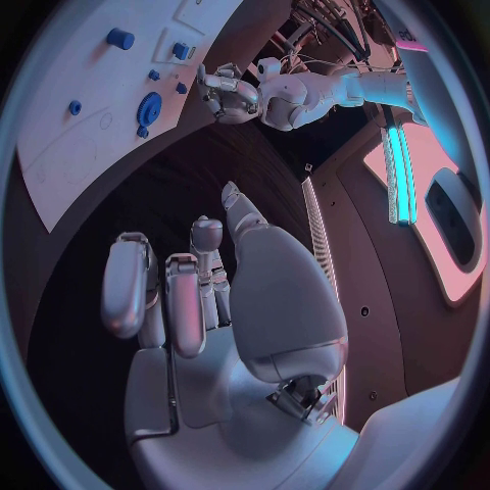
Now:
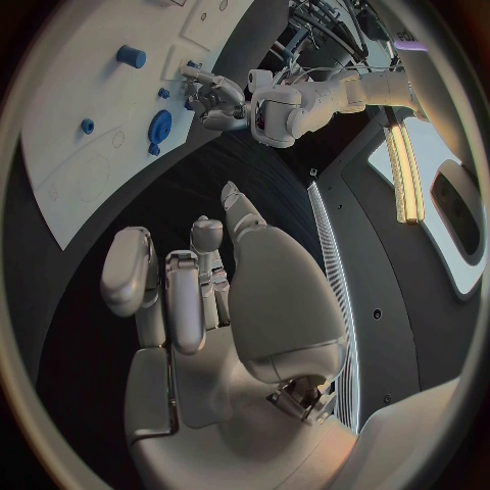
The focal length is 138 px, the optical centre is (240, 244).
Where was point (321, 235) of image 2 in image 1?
[312, 230]
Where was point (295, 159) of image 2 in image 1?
[290, 153]
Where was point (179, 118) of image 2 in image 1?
[169, 101]
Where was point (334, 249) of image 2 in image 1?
[325, 244]
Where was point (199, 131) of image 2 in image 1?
[192, 115]
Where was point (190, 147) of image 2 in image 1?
[181, 132]
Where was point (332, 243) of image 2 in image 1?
[323, 239]
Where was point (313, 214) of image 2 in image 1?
[306, 209]
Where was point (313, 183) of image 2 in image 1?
[308, 178]
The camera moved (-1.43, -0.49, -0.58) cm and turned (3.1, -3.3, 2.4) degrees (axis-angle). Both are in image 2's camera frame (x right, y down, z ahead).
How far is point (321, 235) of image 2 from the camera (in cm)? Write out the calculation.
In image 1: (312, 230)
Lens distortion: too large to triangulate
Estimated depth ≈ 185.9 cm
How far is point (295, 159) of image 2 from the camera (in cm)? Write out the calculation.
In image 1: (290, 153)
Lens distortion: too large to triangulate
Estimated depth ≈ 241.8 cm
